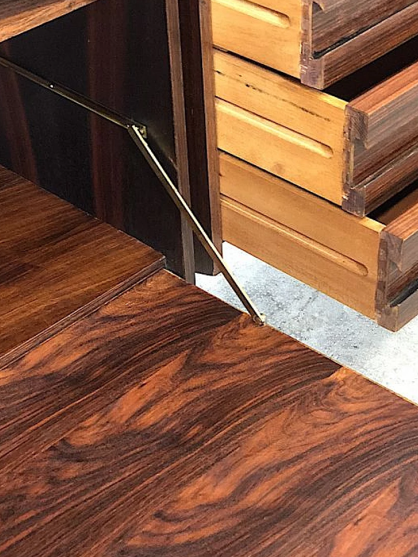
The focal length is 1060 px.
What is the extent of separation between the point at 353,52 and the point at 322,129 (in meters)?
0.08

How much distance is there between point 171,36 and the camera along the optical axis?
1.02 meters

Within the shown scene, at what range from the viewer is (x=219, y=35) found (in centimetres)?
106

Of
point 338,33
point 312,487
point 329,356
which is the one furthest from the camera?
point 329,356

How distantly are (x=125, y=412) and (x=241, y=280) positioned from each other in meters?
0.50

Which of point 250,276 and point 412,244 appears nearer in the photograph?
point 412,244

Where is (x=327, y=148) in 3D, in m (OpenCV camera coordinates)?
(0.12, -0.13, 1.05)

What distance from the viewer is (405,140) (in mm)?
1071

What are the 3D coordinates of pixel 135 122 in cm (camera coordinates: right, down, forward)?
(-8, -16, 111)

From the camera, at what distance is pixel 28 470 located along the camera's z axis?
0.87 m

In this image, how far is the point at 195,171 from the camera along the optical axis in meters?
1.17

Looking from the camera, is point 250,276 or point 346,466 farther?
point 250,276

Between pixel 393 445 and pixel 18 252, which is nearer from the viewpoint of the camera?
pixel 393 445

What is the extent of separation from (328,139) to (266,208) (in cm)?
16

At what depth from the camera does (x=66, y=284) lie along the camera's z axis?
106cm

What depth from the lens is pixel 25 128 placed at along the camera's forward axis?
1239 millimetres

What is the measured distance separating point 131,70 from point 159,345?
0.96 feet

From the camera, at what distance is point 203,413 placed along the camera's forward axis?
2.98ft

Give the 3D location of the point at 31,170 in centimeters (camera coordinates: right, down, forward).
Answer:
(-21, -13, 128)

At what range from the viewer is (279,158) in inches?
43.6

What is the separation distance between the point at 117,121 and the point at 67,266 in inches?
6.4

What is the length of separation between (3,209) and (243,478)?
48cm

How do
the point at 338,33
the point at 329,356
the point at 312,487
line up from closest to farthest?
the point at 312,487 → the point at 338,33 → the point at 329,356
